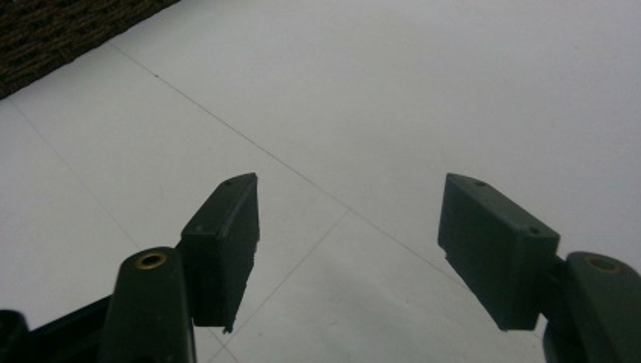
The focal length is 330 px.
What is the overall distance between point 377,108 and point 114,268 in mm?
186

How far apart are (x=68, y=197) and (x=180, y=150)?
0.07m

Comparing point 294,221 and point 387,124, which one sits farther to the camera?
point 387,124

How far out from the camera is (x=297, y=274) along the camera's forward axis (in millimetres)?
166

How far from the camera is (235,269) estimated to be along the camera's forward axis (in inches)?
3.05

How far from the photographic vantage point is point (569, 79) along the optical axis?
226 mm

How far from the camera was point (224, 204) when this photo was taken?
8.1cm

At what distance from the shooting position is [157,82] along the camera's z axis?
0.26 meters

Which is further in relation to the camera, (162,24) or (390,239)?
(162,24)

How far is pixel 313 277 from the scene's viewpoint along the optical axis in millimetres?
164

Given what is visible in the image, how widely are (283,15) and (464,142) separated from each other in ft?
0.67

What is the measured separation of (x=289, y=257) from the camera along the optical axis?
17.1cm

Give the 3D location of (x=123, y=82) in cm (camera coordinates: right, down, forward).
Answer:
(-16.1, -8.1, 26.7)

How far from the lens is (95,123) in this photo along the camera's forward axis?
243 mm

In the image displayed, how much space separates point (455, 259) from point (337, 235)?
90 millimetres

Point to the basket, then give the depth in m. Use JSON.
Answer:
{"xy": [52, 29], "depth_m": 0.268}

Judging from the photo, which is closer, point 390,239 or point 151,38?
point 390,239

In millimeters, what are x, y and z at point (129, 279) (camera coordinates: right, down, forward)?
(-36, 18, 61)
